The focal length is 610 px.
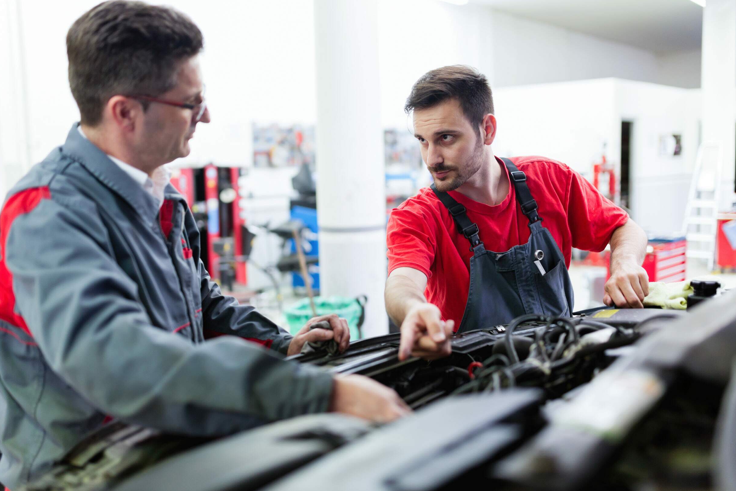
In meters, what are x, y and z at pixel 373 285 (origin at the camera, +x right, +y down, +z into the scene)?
(0.04, 0.29, 4.39)

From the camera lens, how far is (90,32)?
1.08 m

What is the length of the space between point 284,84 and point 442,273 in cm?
606

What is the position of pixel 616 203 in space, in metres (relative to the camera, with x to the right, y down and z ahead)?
(3.66, -0.62, 9.04)

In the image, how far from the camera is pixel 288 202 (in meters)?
7.68

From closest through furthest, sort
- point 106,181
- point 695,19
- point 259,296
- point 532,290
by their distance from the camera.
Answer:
point 106,181 < point 532,290 < point 259,296 < point 695,19

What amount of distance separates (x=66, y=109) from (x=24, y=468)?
5.07 m

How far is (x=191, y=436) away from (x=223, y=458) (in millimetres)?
247

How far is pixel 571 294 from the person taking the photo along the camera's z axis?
207cm

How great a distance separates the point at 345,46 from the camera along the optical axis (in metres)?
4.08

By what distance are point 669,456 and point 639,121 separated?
32.6 ft

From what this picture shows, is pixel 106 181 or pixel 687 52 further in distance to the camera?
pixel 687 52

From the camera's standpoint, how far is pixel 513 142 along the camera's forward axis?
9.55m

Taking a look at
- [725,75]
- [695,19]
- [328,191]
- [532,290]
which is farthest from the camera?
[695,19]

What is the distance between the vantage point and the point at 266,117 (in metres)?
7.34

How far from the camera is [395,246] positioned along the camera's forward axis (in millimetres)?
1870

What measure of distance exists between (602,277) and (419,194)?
3411 millimetres

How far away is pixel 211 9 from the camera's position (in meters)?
6.62

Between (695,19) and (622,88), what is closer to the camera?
(622,88)

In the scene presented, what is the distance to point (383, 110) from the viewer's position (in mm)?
8786

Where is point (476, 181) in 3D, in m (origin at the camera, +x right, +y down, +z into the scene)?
(0.35, -0.21, 1.98)

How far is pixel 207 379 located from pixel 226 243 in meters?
4.96

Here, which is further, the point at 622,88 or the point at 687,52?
the point at 687,52
